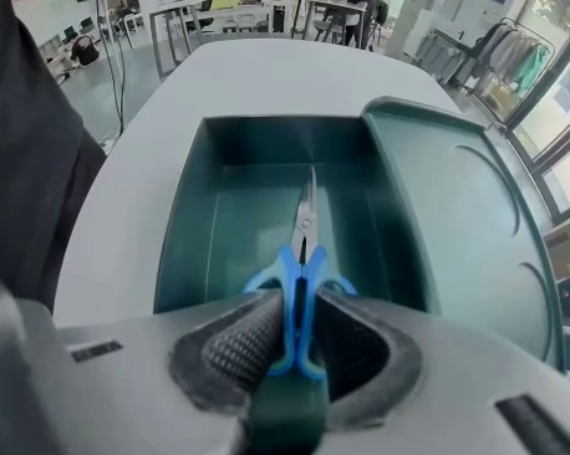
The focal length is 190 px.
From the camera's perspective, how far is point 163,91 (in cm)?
21.6

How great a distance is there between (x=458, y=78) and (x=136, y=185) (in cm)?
425.2

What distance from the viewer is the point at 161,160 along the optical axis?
0.170 meters

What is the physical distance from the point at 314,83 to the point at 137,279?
1.081ft

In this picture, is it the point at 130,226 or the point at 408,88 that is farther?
the point at 408,88

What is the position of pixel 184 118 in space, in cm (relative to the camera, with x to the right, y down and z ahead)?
(-12.7, -12.9, 19.3)

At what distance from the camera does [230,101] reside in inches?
8.17

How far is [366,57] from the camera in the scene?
298 mm

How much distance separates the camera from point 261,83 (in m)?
0.226

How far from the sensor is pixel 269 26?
211.1 centimetres

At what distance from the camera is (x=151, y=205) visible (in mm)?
154

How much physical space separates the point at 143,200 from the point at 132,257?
0.053m

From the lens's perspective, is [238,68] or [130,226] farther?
[238,68]

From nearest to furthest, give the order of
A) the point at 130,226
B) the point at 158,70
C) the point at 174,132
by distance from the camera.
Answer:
the point at 130,226 < the point at 174,132 < the point at 158,70

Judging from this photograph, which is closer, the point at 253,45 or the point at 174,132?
the point at 174,132

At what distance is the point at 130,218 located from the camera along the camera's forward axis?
5.91 inches

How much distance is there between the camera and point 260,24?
2082 millimetres

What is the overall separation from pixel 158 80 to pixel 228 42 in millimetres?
1803

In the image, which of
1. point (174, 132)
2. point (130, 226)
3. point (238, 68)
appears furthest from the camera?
point (238, 68)

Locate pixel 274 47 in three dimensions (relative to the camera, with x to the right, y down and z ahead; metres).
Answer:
(-0.030, -0.369, 0.282)

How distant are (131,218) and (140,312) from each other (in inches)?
3.28

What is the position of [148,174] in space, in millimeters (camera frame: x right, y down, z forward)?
(-139, -49, 164)
